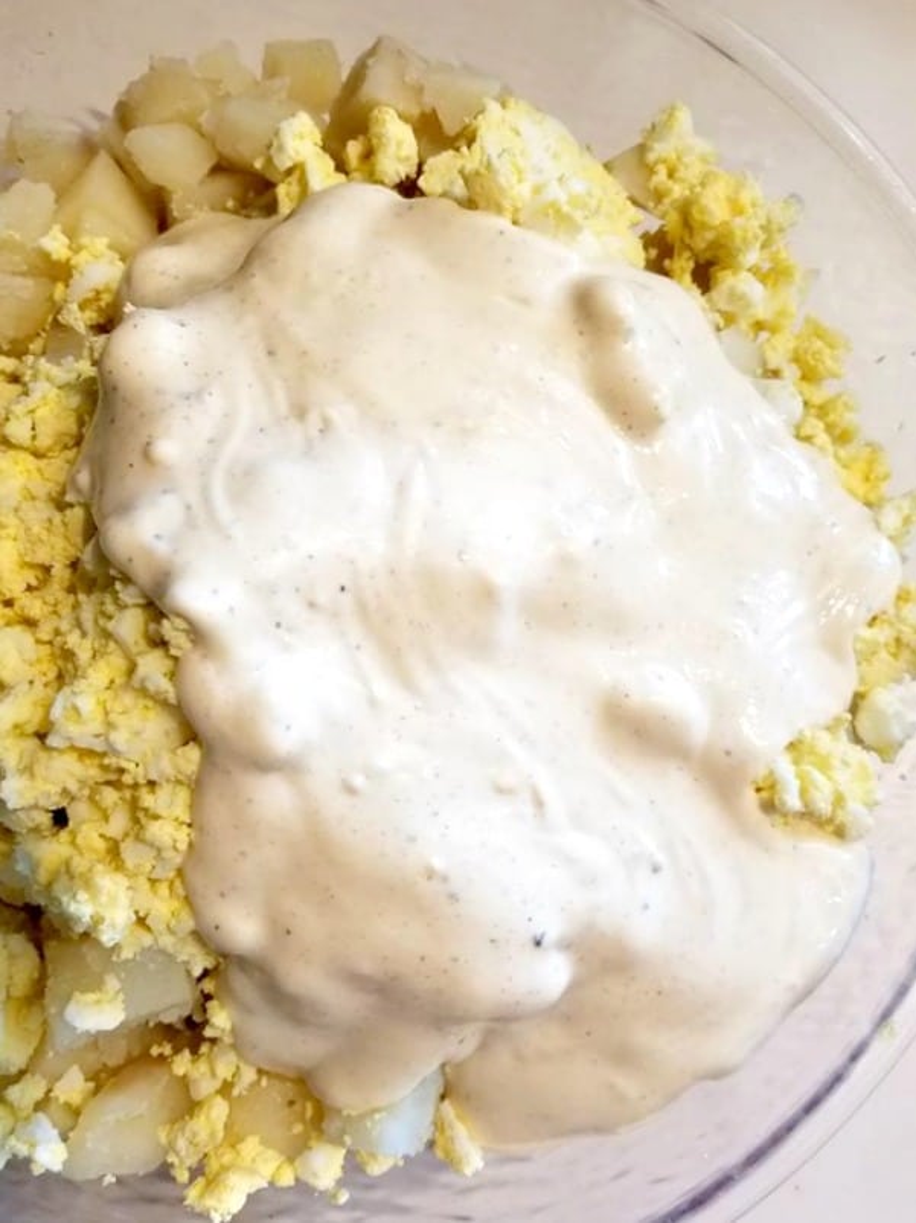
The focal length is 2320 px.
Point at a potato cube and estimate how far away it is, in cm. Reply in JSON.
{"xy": [134, 981], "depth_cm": 40.0}
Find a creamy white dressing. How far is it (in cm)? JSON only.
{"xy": [483, 658], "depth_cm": 37.9}
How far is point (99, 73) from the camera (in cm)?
47.3
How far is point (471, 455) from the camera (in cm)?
38.0
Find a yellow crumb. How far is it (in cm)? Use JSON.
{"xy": [383, 150], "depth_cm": 41.1}
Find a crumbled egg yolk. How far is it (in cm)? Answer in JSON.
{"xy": [535, 179], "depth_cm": 40.3}
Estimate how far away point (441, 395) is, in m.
0.382
